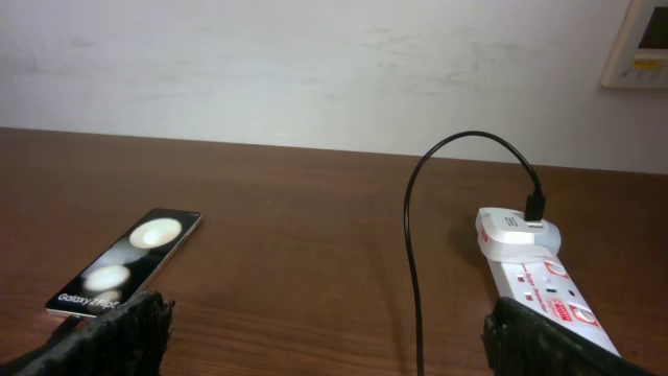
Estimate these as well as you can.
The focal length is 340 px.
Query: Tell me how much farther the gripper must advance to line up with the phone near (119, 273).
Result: 19.6 centimeters
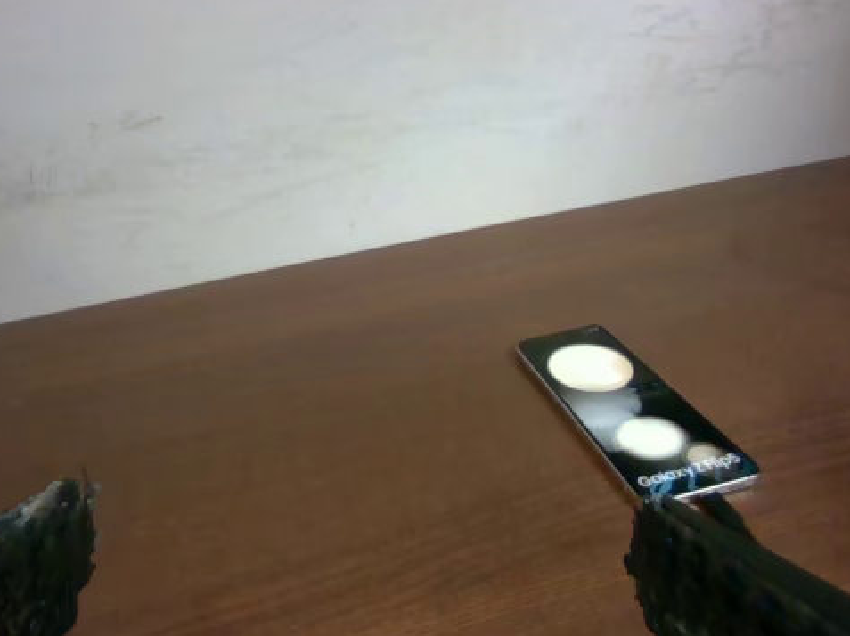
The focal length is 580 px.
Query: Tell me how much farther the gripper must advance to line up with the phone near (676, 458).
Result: 18.4 centimeters
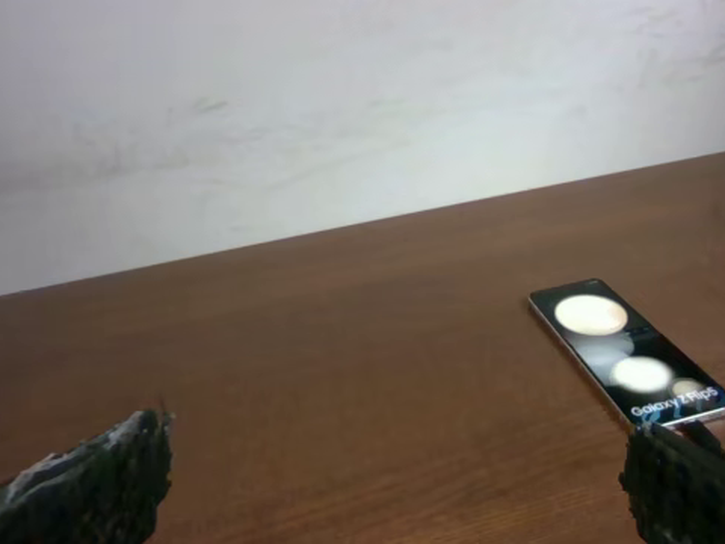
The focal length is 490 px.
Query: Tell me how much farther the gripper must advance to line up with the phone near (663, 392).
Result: 18.4 centimeters
